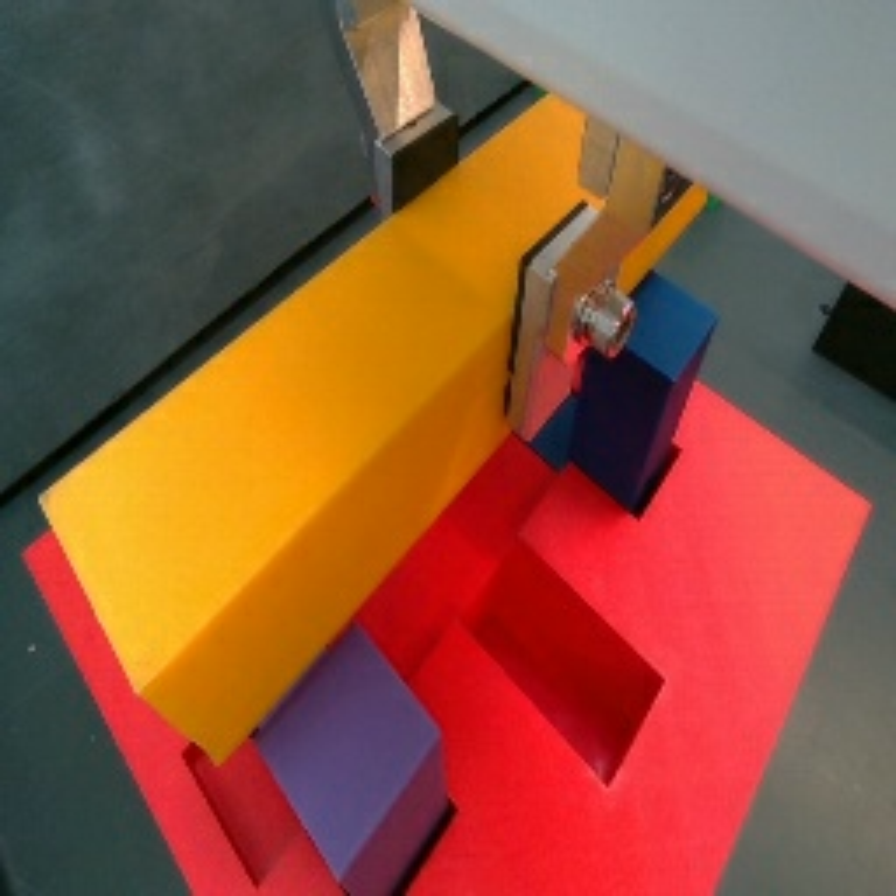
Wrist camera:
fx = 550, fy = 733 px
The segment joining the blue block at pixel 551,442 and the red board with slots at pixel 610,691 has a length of 3.1 inches.
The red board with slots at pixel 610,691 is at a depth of 8.1 inches.
